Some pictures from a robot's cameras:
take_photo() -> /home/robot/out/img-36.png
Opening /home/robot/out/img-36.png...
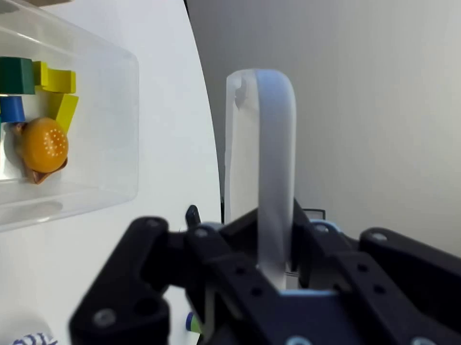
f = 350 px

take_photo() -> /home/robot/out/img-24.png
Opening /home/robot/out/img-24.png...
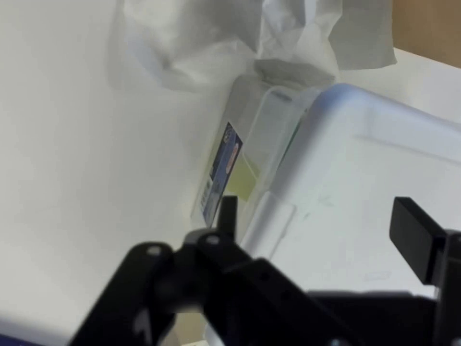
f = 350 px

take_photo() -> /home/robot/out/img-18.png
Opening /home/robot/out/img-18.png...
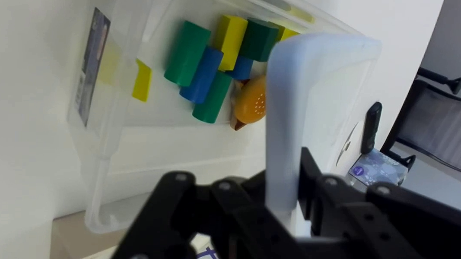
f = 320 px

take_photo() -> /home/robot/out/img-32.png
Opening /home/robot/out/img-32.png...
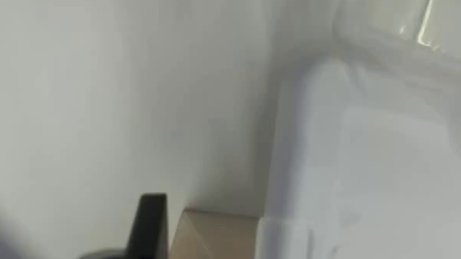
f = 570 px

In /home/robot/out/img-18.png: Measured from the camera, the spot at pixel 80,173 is 0.34 meters away.
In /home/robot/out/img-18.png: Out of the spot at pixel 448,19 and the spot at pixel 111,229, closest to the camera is the spot at pixel 111,229.
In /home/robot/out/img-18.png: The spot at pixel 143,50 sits 0.31 meters from the camera.
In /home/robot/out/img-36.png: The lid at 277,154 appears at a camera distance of 0.14 meters.
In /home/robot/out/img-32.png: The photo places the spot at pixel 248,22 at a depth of 0.27 meters.
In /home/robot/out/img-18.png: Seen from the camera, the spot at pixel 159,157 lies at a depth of 0.40 meters.
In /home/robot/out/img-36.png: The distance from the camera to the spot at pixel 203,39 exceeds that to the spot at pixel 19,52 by 2.33 meters.
